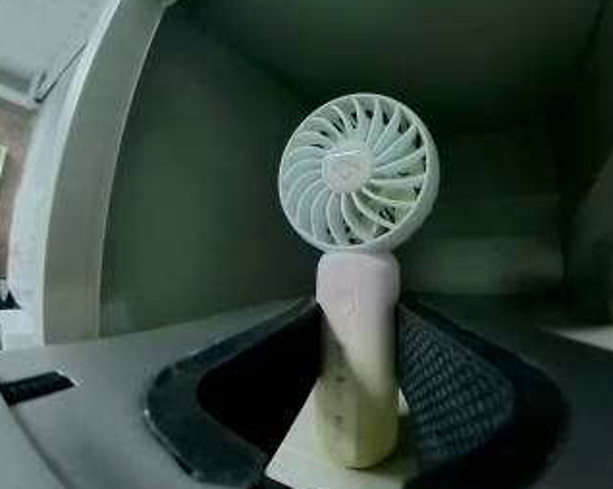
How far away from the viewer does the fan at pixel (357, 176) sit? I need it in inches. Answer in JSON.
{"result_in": 4.0}

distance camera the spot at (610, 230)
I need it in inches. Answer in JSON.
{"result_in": 6.7}

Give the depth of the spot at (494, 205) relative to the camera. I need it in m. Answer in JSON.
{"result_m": 0.350}

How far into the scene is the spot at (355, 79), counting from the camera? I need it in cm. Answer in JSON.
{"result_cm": 24.2}

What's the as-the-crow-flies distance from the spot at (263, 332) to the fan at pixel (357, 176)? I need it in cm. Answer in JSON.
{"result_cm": 6.0}

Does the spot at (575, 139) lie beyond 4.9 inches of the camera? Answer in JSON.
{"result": true}

